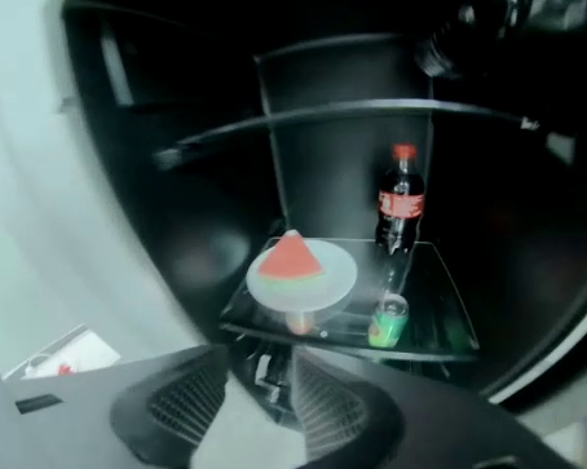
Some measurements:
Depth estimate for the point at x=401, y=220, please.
27.4 cm
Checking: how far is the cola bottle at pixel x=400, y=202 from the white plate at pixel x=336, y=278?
13.6 cm
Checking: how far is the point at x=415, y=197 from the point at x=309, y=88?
23.8 cm
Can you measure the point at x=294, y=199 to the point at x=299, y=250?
18.0 cm
